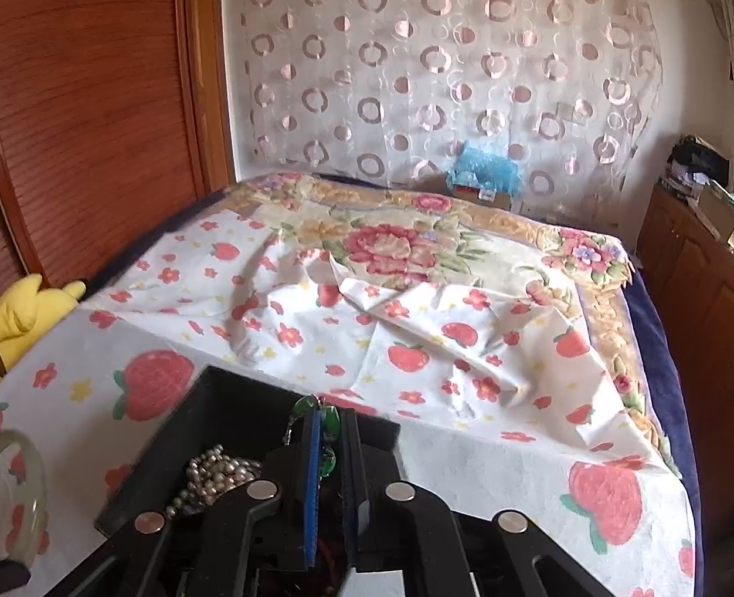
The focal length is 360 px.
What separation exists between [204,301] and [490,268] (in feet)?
2.408

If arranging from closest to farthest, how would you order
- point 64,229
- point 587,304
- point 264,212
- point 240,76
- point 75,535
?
point 75,535, point 64,229, point 587,304, point 264,212, point 240,76

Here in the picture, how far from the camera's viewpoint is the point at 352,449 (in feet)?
0.313

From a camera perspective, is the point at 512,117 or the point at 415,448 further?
the point at 512,117

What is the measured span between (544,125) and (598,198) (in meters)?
0.474

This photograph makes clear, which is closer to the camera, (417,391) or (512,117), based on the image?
(417,391)

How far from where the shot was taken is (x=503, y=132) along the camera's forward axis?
5.457ft

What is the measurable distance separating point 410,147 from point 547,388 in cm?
158.9

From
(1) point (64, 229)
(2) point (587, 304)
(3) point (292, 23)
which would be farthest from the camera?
(3) point (292, 23)

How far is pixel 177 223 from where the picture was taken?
968 millimetres

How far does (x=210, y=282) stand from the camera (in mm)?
791

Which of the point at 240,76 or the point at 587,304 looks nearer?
the point at 587,304

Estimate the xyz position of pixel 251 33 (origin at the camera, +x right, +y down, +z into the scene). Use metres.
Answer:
(-0.608, -1.556, 1.594)

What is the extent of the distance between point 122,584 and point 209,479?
0.163m

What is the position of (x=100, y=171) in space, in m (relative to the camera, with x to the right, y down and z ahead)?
(-0.709, -0.369, 0.744)

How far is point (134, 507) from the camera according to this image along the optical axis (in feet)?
0.475

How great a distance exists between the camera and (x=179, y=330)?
0.499 metres

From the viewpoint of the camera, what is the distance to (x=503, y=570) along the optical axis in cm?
5.3

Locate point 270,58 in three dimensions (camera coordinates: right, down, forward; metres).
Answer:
(-0.503, -1.388, 1.682)

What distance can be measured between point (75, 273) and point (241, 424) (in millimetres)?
874

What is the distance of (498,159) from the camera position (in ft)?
5.615

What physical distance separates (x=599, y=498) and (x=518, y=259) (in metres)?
0.896

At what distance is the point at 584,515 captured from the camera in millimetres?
188
